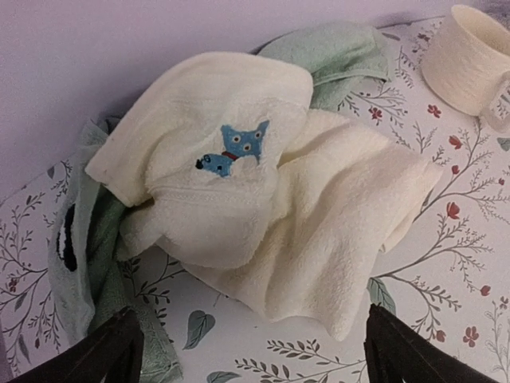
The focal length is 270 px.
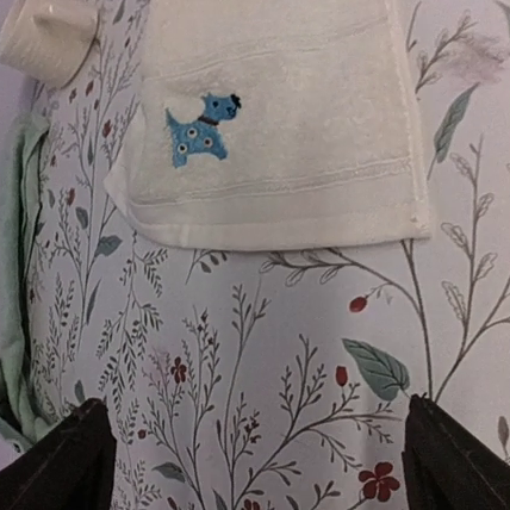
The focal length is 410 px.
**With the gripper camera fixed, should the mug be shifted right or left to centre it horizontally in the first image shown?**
left

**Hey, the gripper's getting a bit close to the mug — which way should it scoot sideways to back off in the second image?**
right

